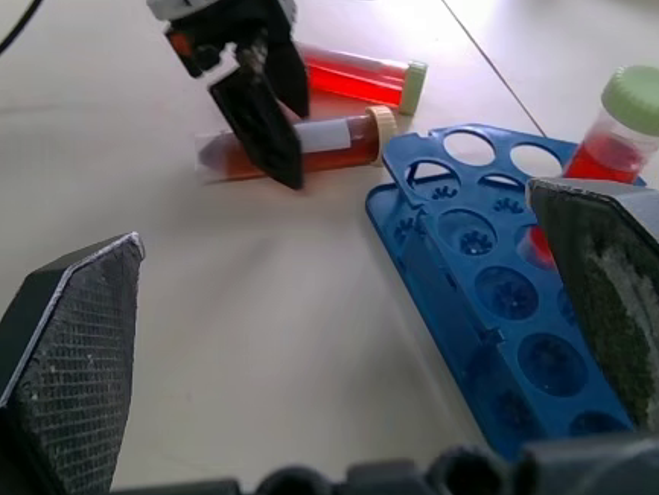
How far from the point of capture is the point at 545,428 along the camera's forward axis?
0.218 m

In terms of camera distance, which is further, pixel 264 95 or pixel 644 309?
pixel 264 95

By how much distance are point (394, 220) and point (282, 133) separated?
0.240 ft

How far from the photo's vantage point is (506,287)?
258 mm

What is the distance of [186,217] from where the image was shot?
31.0cm

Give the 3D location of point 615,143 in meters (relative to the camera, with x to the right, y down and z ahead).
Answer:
(0.116, -0.042, 0.249)

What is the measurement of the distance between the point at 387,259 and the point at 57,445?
0.260 m

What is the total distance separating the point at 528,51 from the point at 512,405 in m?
0.323

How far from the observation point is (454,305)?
0.848 ft

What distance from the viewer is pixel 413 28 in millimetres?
460

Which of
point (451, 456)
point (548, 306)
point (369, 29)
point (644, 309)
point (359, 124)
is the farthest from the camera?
point (369, 29)

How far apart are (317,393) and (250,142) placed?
0.130 meters

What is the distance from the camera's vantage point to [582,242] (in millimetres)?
88

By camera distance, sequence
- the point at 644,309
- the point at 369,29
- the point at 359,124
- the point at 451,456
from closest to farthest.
the point at 451,456 < the point at 644,309 < the point at 359,124 < the point at 369,29

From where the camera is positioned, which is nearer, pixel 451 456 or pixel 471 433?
pixel 451 456

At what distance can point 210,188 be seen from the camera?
12.79 inches

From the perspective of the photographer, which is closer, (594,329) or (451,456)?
(451,456)

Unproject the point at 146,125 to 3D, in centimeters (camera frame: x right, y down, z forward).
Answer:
(-10.8, -7.2, 34.3)

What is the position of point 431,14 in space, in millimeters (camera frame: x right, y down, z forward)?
(82, -188, 479)

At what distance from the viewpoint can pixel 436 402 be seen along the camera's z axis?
0.899 feet

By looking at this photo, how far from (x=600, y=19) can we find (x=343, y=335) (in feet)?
1.346

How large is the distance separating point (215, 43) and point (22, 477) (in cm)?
25.9

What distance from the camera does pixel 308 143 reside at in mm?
323
